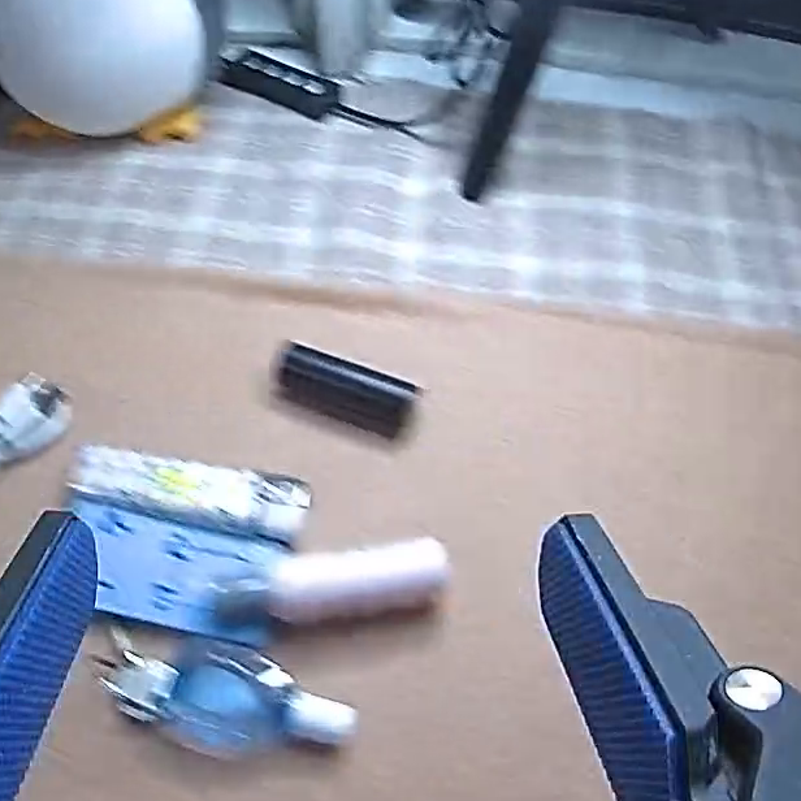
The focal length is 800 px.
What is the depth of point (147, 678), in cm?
23.1
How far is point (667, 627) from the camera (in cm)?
8.3
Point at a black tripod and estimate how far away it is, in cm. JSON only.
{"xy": [520, 39], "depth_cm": 31.6}
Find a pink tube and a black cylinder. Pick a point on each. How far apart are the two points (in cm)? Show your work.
Pink tube: pixel (371, 579), depth ~ 23.3 cm
Black cylinder: pixel (347, 390), depth ~ 28.3 cm
Offset in the image plane ~ 5.3 cm
Depth offset = 28.3 - 23.3 = 5.0 cm
Distance = sqrt(offset in the image plane**2 + depth offset**2) = sqrt(5.3**2 + 5.0**2) = 7.3 cm
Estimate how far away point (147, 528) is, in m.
0.260
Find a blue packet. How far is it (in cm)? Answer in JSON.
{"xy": [182, 533], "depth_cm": 25.9}
